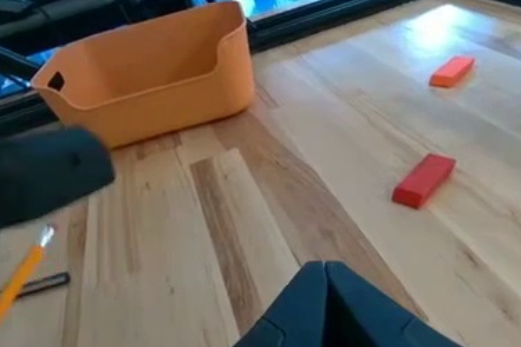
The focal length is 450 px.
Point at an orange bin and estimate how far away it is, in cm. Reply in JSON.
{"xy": [176, 58], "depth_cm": 51.5}
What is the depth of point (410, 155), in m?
0.327
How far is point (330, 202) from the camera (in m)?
0.303
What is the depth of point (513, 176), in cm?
28.4
